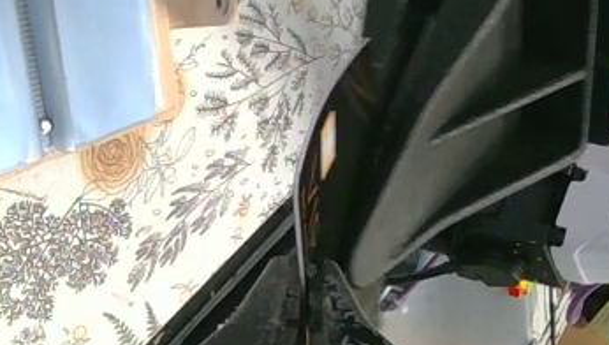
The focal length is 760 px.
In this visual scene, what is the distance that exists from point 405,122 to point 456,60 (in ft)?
0.055

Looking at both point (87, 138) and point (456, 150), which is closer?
point (456, 150)

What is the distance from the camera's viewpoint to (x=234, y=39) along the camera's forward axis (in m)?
0.424

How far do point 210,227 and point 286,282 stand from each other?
12.31 inches

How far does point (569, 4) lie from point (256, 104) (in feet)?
0.943

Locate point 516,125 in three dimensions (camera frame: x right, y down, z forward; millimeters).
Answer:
(55, -12, 196)

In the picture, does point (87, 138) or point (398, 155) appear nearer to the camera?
point (398, 155)

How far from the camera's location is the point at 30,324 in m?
0.345

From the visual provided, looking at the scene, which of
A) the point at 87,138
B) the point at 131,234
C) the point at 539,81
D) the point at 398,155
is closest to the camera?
the point at 398,155

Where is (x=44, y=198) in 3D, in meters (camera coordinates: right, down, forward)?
(-0.116, 0.011, 0.339)

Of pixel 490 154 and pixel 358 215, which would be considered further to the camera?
pixel 490 154

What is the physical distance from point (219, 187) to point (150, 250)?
59 mm

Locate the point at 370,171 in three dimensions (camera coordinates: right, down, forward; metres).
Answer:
(0.014, 0.000, 0.164)

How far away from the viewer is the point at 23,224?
332mm

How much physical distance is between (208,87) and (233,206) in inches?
2.99

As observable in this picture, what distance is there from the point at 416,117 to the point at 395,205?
0.79 inches

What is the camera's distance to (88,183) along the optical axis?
357 mm

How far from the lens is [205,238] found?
1.418 feet

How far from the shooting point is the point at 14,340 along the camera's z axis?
339 millimetres

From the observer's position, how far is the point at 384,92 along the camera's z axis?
16.6 centimetres

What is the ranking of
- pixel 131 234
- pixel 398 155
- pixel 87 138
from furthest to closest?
1. pixel 131 234
2. pixel 87 138
3. pixel 398 155

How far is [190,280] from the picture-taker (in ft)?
1.408

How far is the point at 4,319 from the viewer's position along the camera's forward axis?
33.2 cm
